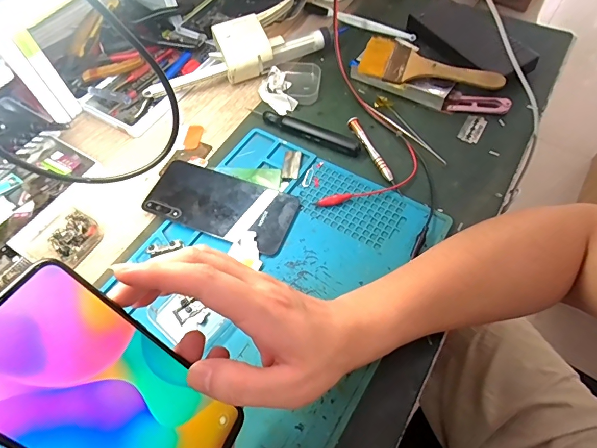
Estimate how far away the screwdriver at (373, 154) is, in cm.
43.6
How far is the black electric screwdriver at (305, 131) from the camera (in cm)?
45.9
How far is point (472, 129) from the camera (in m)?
0.449
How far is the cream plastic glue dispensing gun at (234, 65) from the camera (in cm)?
50.2
